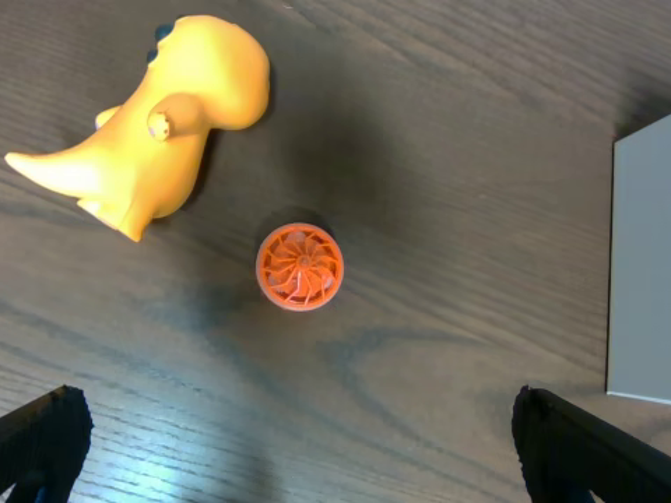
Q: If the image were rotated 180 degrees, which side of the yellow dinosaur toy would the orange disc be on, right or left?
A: left
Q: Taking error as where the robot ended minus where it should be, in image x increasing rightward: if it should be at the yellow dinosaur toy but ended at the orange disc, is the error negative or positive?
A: positive
